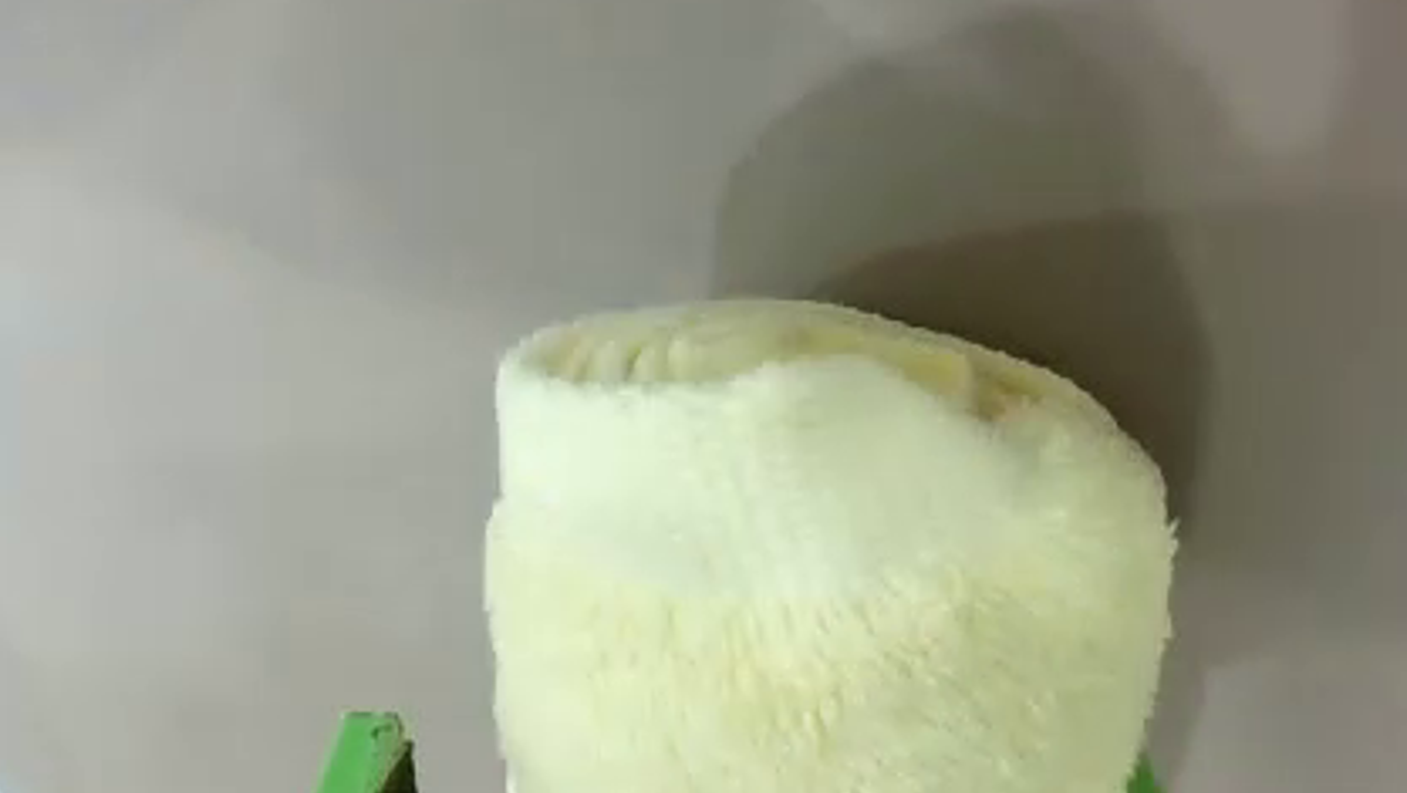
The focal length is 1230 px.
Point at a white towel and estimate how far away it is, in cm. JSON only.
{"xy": [831, 565], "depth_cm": 10.4}
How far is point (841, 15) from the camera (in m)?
0.147
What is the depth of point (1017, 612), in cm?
10.8
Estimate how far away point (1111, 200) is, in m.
0.143
